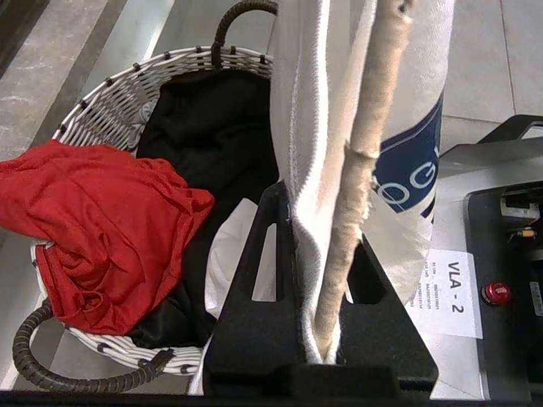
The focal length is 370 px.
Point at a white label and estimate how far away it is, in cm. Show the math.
Location: (448, 294)
Edges: (442, 334), (452, 250)
Span in pixels = sqrt((452 - 442)**2 + (334 - 250)**2) = 85 px
Actual span ~ 10.4 cm
Distance from the camera = focal length * actual span / span in pixels = 370 * 10.4 / 85 = 45.3 cm
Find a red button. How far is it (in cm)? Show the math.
Location: (495, 293)
Edges: (481, 295), (511, 292)
Span in pixels = sqrt((511 - 481)**2 + (295 - 292)**2) = 30 px
Actual span ~ 3.4 cm
Distance from the camera = focal length * actual span / span in pixels = 370 * 3.4 / 30 = 41.9 cm
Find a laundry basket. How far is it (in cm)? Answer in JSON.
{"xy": [115, 107], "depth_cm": 47.4}
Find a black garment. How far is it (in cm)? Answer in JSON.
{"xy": [210, 136], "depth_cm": 43.7}
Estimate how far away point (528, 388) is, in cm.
41.1
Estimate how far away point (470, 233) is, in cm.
47.6
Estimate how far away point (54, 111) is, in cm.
52.0
